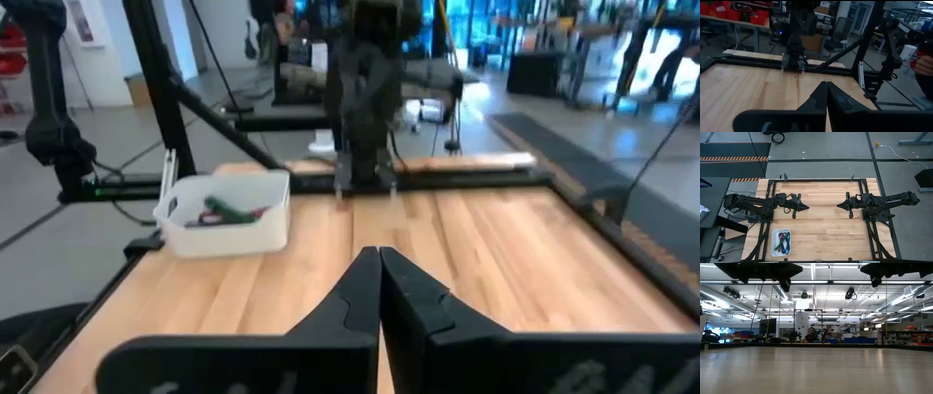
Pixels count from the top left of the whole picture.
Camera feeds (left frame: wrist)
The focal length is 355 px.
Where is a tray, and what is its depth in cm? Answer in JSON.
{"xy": [273, 232], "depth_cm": 53.7}
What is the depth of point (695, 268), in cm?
163.1
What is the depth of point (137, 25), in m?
0.57
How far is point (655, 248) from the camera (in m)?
1.77
